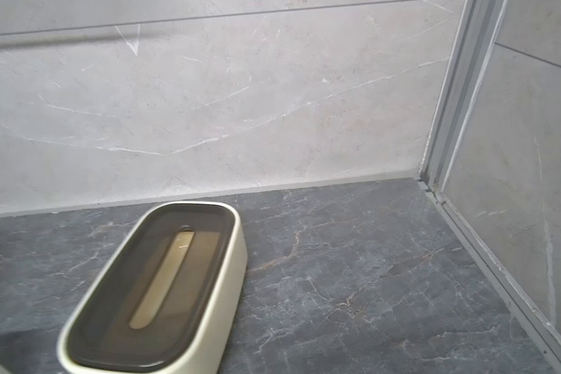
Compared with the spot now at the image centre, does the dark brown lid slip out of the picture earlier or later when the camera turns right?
earlier

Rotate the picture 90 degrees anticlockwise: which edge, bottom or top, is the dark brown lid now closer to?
bottom

